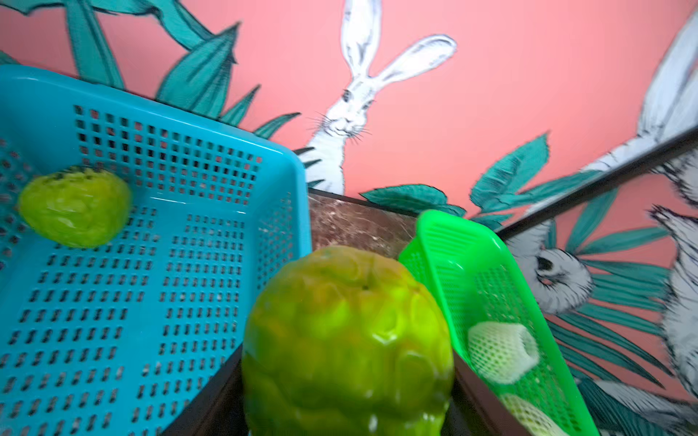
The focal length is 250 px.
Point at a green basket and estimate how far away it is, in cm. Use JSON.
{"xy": [456, 256], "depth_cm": 53.0}
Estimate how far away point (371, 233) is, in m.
0.458
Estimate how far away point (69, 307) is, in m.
0.212
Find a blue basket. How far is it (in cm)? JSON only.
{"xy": [124, 317], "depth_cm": 23.2}
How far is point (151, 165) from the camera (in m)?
0.270
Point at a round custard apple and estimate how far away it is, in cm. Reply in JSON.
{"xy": [347, 358], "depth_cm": 5.9}
